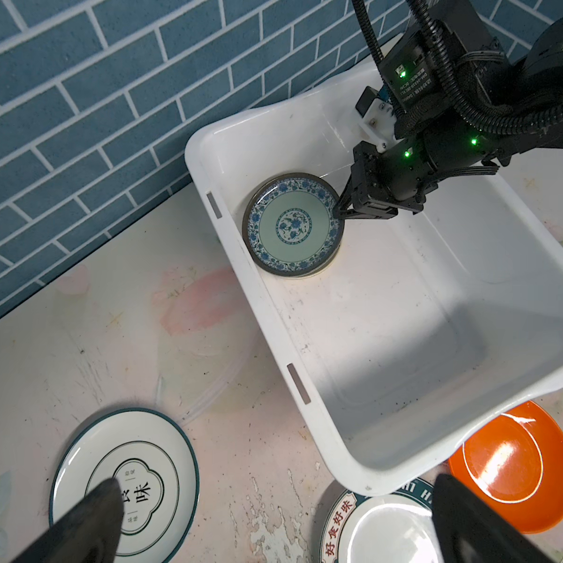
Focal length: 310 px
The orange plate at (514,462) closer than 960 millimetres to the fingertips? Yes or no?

Yes.

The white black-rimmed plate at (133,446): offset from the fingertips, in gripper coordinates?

Left 180 millimetres, then down 246 millimetres, then forward 233 millimetres.

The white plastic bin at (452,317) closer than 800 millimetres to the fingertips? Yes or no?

Yes.

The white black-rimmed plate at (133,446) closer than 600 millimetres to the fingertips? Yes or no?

Yes.

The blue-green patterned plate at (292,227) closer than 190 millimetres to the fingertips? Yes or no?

No.

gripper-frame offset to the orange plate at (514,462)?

Right 307 millimetres, then down 253 millimetres, then forward 210 millimetres.

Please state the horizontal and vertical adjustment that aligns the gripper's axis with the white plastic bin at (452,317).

Right 262 millimetres, then down 129 millimetres.

